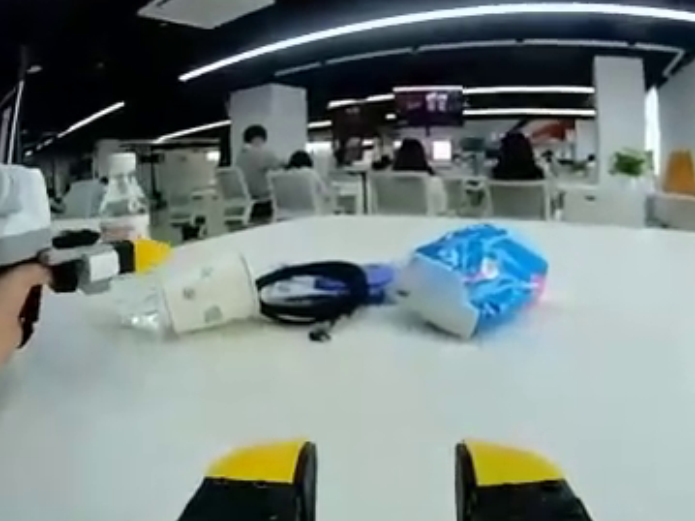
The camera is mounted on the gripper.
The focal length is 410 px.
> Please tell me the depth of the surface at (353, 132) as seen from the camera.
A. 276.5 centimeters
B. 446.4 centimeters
B
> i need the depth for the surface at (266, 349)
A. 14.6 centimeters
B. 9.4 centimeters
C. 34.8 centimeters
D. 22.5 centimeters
C
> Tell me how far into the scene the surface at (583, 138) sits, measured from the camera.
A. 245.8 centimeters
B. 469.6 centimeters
B
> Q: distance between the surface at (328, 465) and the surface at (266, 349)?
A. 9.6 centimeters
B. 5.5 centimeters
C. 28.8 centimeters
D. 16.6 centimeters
D
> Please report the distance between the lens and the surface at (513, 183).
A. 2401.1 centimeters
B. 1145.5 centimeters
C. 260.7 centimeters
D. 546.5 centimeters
C
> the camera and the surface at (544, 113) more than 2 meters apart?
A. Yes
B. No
A
